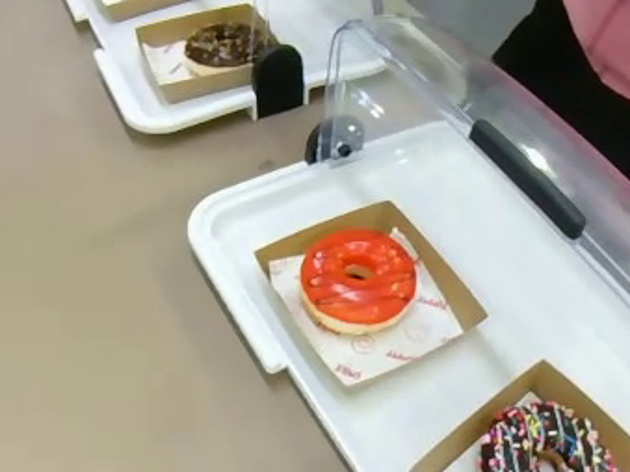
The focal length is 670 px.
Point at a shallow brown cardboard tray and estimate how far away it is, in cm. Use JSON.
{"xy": [136, 6], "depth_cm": 72.3}
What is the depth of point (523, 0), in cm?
262.7
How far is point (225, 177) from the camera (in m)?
0.60
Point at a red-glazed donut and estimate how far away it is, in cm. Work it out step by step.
Location: (359, 279)
Opposite edges: (301, 281), (415, 281)
Span in the image = 415 - 301 = 114 px
Real span ≈ 8.6 cm
Depth = focal length * real span / span in the image = 670 * 8.6 / 114 = 50.5 cm
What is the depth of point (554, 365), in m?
0.53
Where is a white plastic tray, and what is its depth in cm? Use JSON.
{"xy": [582, 326], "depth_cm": 55.5}
